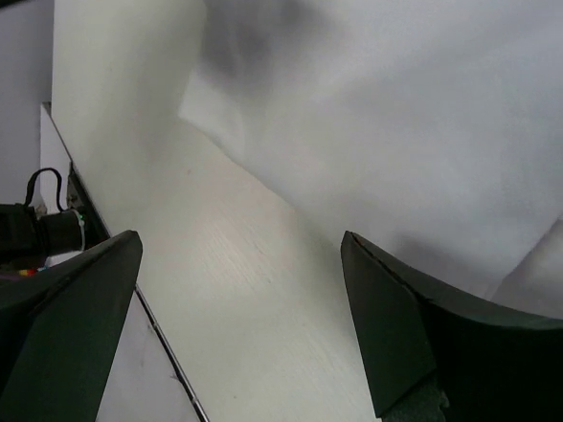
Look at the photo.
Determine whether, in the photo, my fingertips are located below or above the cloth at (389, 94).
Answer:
below
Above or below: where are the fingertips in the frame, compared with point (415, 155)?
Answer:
below
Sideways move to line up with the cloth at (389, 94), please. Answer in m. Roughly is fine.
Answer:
right: 0.07m
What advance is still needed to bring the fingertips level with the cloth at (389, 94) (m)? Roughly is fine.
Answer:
0.07m
